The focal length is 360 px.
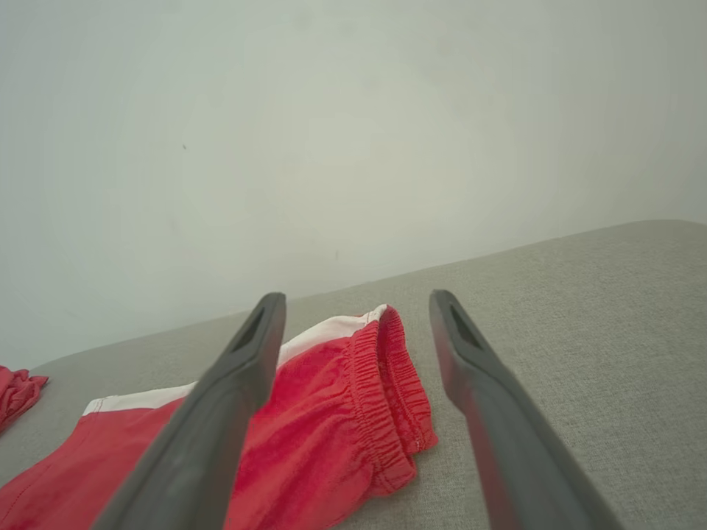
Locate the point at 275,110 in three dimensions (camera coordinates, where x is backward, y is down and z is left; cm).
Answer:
(-58.8, -24.2, 12.3)

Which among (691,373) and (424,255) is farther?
(424,255)

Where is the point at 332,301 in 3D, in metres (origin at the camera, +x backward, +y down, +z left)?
(-0.465, 0.047, 0.027)

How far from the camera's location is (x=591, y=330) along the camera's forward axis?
0.269 m

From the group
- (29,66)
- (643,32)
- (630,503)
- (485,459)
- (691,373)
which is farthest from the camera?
(29,66)

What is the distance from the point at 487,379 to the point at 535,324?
0.254 meters

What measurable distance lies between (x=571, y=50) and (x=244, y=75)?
0.485 m

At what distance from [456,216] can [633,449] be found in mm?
469

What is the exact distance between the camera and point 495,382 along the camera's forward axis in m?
0.074

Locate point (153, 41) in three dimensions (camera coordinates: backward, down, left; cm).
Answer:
(-57.8, -34.3, 30.7)

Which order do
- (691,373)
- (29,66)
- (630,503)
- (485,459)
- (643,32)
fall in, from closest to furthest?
(485,459) < (630,503) < (691,373) < (643,32) < (29,66)

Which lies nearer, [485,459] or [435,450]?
[485,459]

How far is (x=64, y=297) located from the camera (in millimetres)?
753

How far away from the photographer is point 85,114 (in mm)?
625

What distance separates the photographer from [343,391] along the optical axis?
0.657ft

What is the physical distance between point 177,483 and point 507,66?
63.1 centimetres

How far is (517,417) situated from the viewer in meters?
0.065

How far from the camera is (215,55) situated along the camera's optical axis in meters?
0.573

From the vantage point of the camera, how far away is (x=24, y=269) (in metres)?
0.743

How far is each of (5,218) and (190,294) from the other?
1.269 feet

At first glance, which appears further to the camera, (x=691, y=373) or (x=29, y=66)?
(x=29, y=66)

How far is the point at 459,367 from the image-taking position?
0.265 ft

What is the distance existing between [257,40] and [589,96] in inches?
19.83
